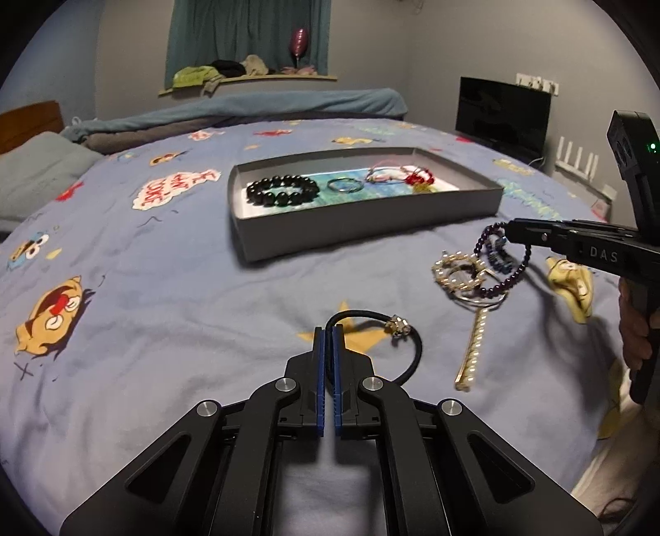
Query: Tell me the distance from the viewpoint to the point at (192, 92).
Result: About 151 cm.
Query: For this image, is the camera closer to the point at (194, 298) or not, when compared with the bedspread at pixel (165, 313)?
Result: No
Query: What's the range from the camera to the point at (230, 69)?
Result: Close to 159 cm.
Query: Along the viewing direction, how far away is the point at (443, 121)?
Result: About 166 cm.
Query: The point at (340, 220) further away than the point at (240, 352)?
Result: Yes
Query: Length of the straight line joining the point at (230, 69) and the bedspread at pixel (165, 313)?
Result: Looks like 247 cm.
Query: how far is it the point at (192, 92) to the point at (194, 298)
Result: roughly 233 cm
